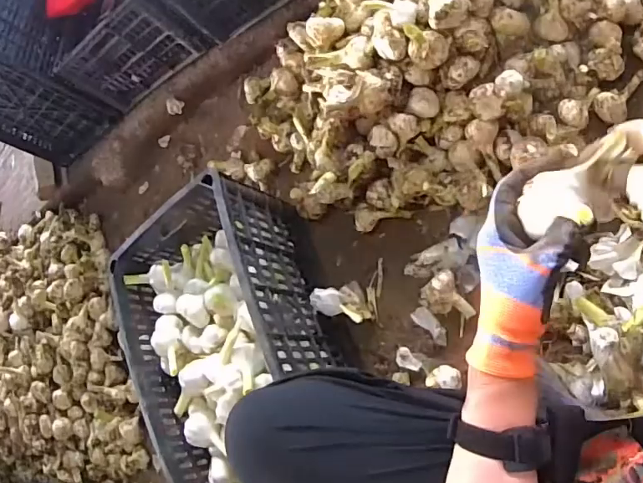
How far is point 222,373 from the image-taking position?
0.692 m

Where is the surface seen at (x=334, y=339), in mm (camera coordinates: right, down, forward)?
(16, 151, 800)

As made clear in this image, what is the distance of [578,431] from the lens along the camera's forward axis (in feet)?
1.191

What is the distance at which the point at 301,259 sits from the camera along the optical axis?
85.8cm

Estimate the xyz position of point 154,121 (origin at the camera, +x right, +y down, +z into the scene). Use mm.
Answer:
(-391, -248, 1098)

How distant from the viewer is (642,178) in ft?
1.005

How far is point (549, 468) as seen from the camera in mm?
364

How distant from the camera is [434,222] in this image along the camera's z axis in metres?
0.775

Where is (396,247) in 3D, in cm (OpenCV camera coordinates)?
(11.6, 0.9, 79.5)

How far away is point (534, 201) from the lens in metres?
0.356

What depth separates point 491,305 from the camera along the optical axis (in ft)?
1.194

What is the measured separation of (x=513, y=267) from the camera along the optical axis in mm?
347
